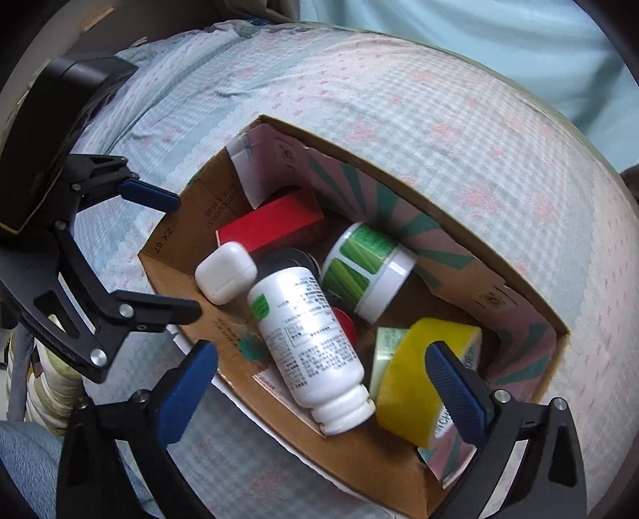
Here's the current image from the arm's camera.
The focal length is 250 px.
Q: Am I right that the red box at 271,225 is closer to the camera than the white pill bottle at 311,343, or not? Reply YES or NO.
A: NO
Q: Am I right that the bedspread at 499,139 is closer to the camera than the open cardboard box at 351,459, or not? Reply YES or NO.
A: NO
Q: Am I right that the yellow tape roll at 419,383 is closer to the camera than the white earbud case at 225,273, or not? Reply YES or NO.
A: YES
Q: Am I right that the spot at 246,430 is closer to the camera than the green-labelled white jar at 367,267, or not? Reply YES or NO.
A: NO
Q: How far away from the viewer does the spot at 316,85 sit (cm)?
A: 32.5 centimeters
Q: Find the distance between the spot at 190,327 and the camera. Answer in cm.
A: 15.3 centimeters
